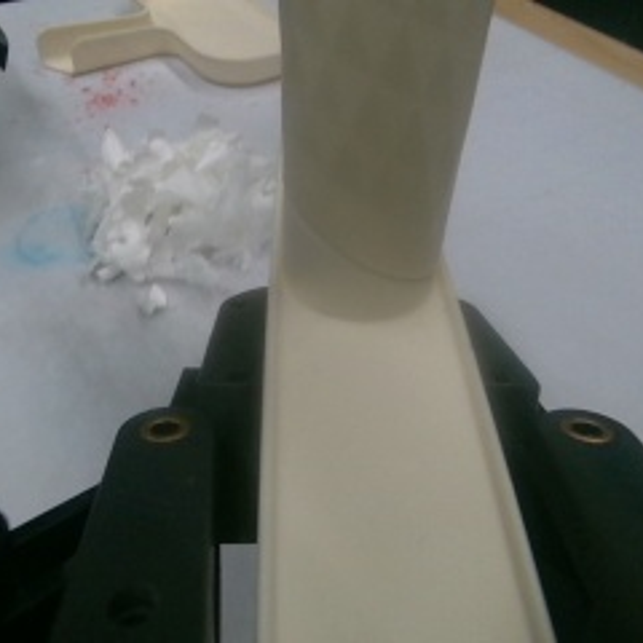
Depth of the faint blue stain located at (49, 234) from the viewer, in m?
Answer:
0.284 meters
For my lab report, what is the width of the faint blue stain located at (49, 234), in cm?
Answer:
3.1 centimeters
